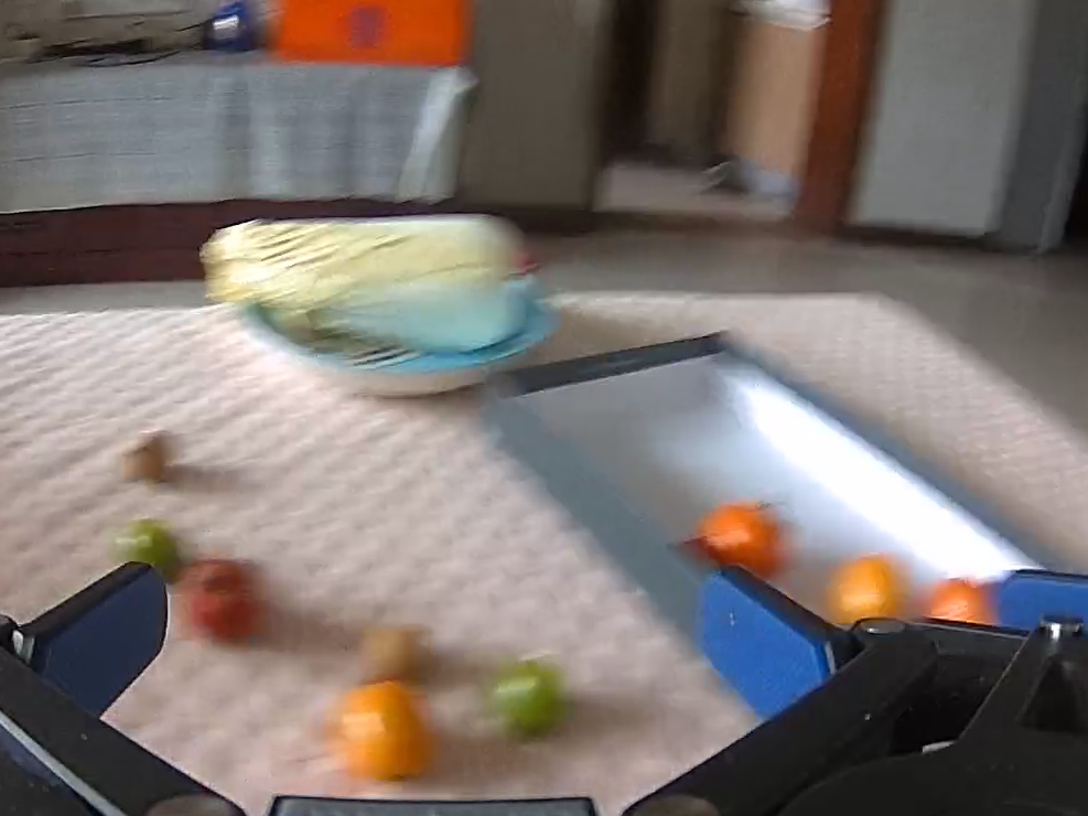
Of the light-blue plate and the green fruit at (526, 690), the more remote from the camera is the light-blue plate.
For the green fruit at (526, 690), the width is 2.6 centimetres.
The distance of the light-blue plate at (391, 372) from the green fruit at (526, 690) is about 23.2 centimetres.
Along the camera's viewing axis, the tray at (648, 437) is 46.5 centimetres out.
